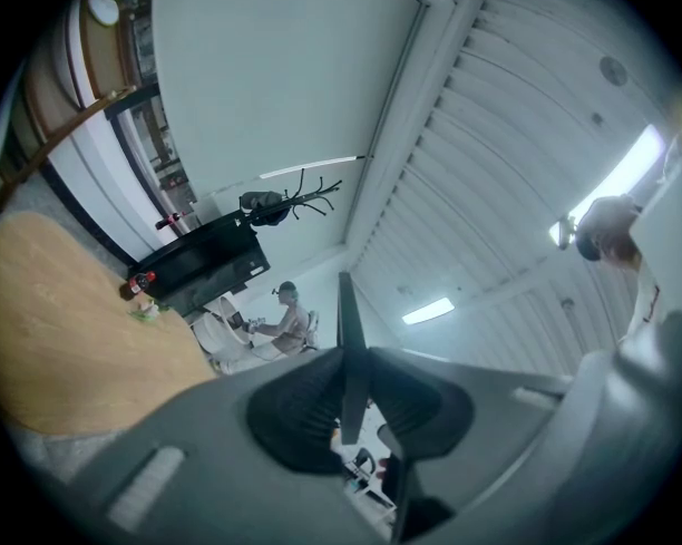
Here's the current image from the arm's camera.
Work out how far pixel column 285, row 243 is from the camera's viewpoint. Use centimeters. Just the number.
218.7
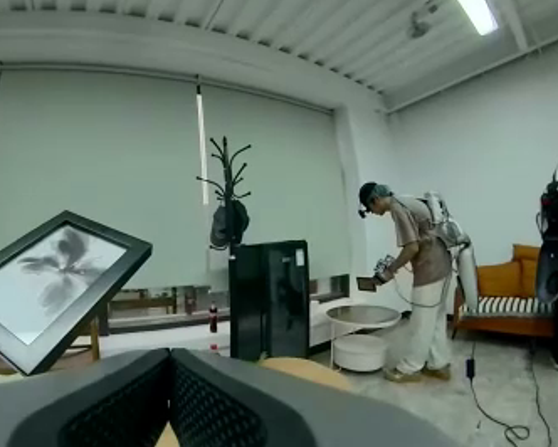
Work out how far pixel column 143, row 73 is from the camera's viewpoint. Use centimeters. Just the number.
172.0
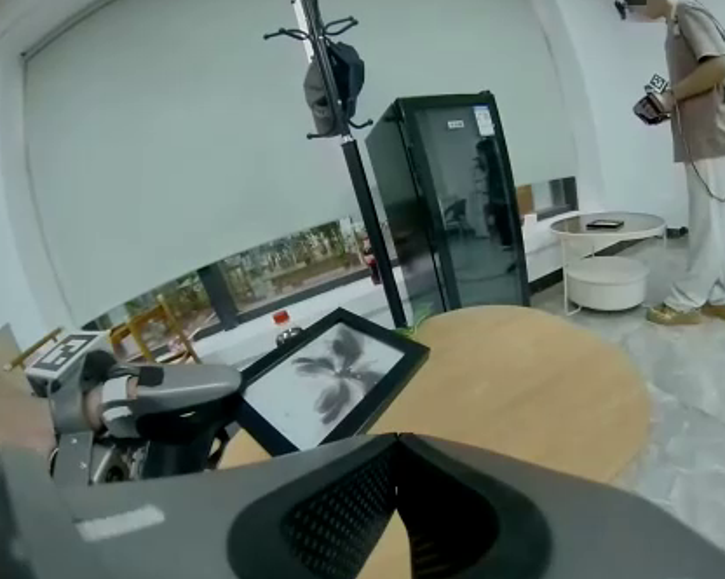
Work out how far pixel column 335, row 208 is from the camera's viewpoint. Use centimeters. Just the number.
130.3
